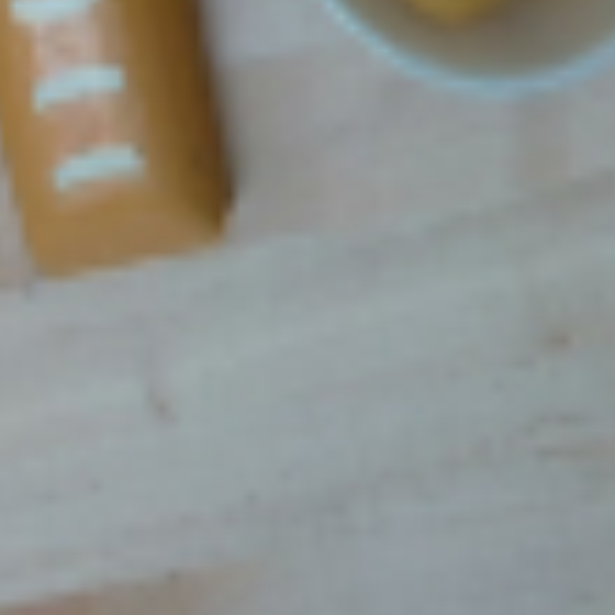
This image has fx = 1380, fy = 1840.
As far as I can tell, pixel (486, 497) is 379 mm from the camera.
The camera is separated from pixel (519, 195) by 348 mm.
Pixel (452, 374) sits 366 mm from the camera.
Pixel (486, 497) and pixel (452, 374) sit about 31 mm from each other.
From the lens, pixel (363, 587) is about 391 mm away.
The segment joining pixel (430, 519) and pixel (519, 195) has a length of 78 mm.
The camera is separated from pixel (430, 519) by 383 mm.
